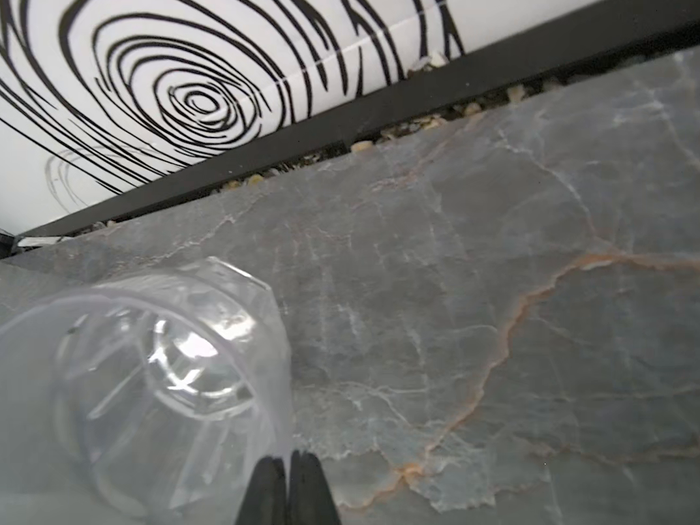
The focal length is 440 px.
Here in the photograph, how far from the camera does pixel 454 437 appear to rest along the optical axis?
145 mm

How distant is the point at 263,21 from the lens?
0.192 metres

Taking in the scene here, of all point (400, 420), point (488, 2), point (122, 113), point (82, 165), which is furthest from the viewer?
point (82, 165)

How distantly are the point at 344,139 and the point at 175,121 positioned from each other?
123mm

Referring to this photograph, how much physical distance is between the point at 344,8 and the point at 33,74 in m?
0.199

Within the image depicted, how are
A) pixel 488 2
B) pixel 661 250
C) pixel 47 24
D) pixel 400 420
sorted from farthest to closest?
pixel 47 24 > pixel 488 2 > pixel 400 420 > pixel 661 250

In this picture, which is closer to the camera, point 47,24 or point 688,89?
point 688,89

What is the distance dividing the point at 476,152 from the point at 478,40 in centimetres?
6.3

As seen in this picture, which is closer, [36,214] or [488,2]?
[488,2]

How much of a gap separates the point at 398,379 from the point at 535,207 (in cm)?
6.9

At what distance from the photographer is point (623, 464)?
12.3cm

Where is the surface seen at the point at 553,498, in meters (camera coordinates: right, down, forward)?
(0.051, 0.057, 0.129)

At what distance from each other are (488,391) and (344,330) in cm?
5.6

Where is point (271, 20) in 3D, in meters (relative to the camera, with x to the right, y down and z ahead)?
(-0.037, -0.105, 0.192)

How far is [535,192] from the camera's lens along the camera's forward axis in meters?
0.148

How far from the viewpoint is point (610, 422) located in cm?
12.6

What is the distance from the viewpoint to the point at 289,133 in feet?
0.829

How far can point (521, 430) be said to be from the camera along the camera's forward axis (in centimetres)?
13.6

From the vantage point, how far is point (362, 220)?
183mm

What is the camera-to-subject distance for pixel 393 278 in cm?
16.9

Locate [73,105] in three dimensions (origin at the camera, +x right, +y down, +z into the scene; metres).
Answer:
(-0.184, -0.098, 0.261)

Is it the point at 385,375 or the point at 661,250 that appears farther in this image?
the point at 385,375

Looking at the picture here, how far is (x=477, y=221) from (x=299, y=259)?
0.078m
